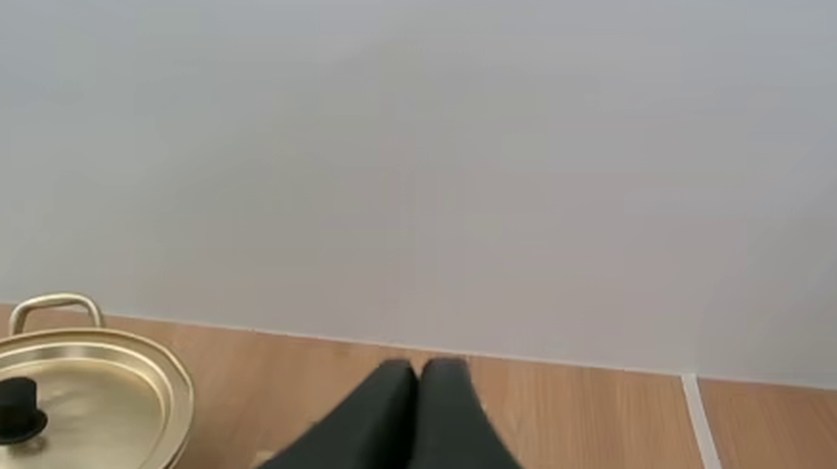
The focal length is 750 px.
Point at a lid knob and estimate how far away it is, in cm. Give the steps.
Position in the image: (18, 422)
Edges: (16, 378), (16, 443)
Apparent size = 443 - 378 = 65 px
Actual size ~ 3.2 cm
Distance = focal length * actual size / apparent size = 750 * 3.2 / 65 = 36.9 cm
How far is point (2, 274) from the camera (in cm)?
57.8
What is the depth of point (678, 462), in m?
0.501
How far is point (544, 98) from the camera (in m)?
0.499
